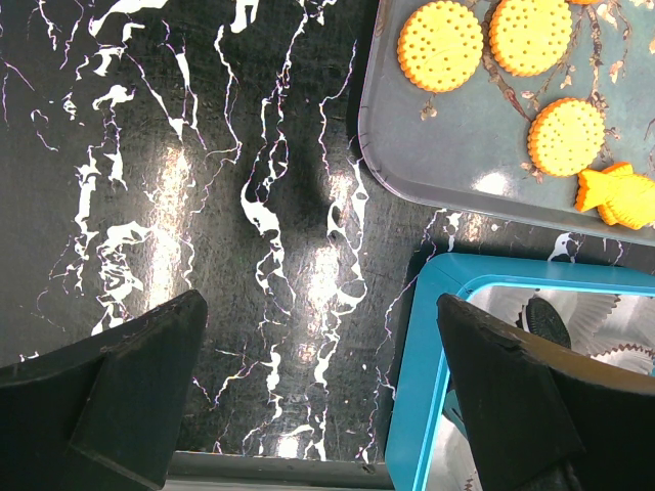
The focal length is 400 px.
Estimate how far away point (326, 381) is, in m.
0.282
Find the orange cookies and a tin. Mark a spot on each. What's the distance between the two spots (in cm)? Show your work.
Orange cookies: at (440, 46), depth ≈ 22.1 cm
Tin: at (409, 389), depth ≈ 26.7 cm
Gap across the image ≈ 20.7 cm
Depth gap = 26.7 - 22.1 = 4.6 cm
Total distance = √(gap across the image² + depth gap²) = √(20.7² + 4.6²) = 21.2 cm
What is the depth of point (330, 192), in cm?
24.9
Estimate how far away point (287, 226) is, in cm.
25.0
